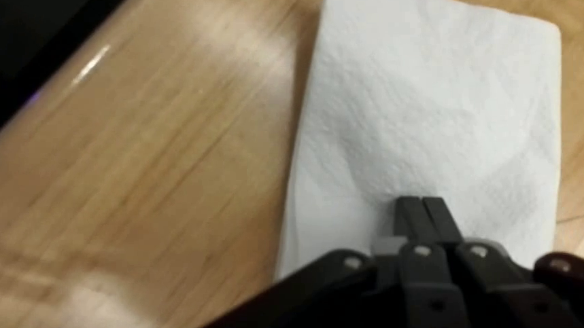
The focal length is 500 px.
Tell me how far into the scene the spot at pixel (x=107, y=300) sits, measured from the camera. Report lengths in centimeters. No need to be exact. 16 cm
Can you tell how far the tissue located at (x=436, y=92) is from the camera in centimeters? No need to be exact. 16 cm
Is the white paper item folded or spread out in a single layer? It looks folded into a layered rectangle.
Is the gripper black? Yes, it's black.
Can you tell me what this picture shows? A black robot gripper is over a white, napkin-like piece of paper lying on a shiny light-brown wooden surface, with something dark in the upper left corner.
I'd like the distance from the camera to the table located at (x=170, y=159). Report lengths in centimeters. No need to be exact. 16 cm
